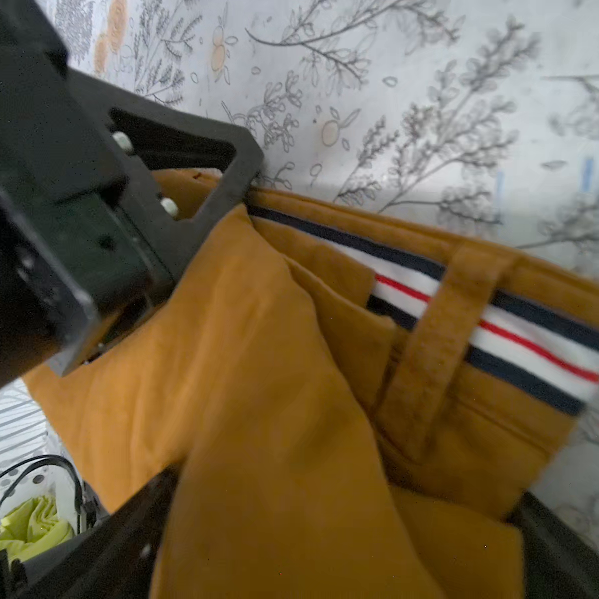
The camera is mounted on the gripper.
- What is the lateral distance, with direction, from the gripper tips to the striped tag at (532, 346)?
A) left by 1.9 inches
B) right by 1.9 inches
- B
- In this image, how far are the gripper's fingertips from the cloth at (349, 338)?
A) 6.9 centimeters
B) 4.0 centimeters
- B
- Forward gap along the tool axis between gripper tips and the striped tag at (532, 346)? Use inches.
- 0.2 inches
